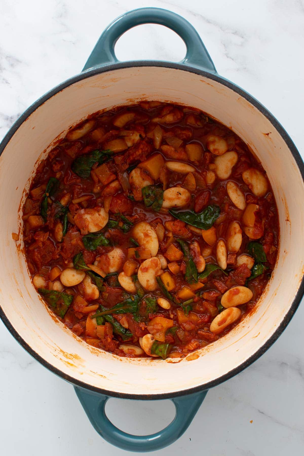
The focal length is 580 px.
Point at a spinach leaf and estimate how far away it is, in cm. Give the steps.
Pixel: (199, 217)
Endpoints: (171, 214), (217, 216)
Size in pixels = sqrt((217 - 171)^2 + (216 - 214)^2) = 46 px
Physical size: about 4.0 cm
Distance from the camera = focal length * physical size / size in pixels = 580 * 4.0 / 46 = 50.4 cm
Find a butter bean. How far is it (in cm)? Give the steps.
Pixel: (236, 297)
Endpoints: (220, 302), (251, 291)
Size in pixels = sqrt((251 - 220)^2 + (302 - 291)^2) = 33 px
Physical size: about 2.8 cm
Distance from the camera = focal length * physical size / size in pixels = 580 * 2.8 / 33 = 49.2 cm
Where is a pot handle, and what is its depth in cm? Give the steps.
Pixel: (151, 18)
Endpoints: (100, 36), (201, 39)
Size in pixels = sqrt((201 - 100)^2 + (39 - 36)^2) = 101 px
Physical size: about 7.4 cm
Distance from the camera = focal length * physical size / size in pixels = 580 * 7.4 / 101 = 42.5 cm
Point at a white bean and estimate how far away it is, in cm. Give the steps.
Pixel: (146, 237)
Endpoints: (136, 223), (156, 253)
Size in pixels = sqrt((156 - 136)^2 + (253 - 223)^2) = 36 px
Physical size: about 3.0 cm
Distance from the camera = focal length * physical size / size in pixels = 580 * 3.0 / 36 = 48.3 cm
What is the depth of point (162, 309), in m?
0.51
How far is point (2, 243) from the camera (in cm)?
47.9
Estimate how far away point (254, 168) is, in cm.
49.1
